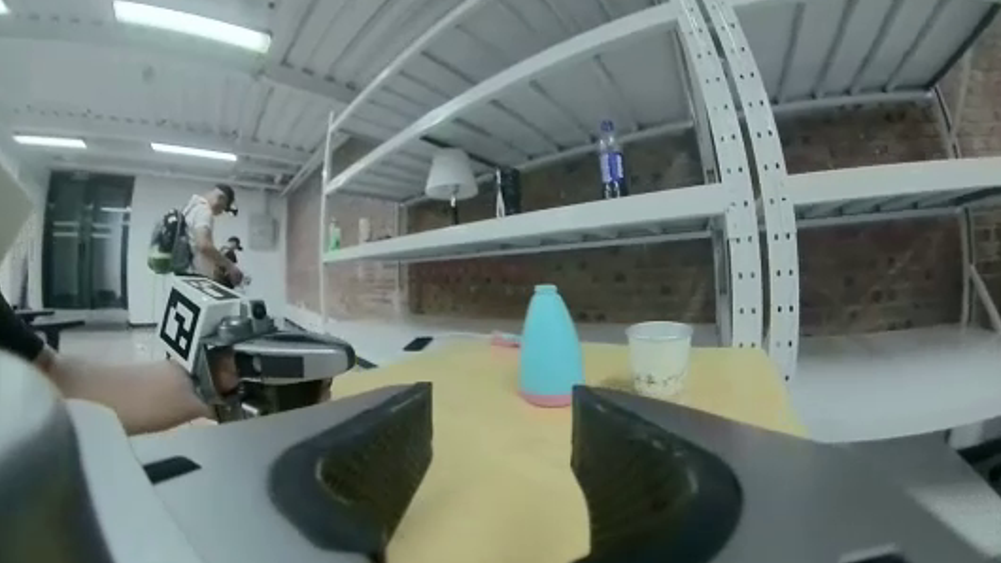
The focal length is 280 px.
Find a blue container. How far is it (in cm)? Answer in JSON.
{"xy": [550, 369], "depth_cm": 31.5}
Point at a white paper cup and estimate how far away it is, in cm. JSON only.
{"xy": [658, 346], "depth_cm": 27.2}
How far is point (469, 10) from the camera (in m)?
0.868
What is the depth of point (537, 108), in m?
0.935
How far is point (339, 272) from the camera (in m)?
2.915
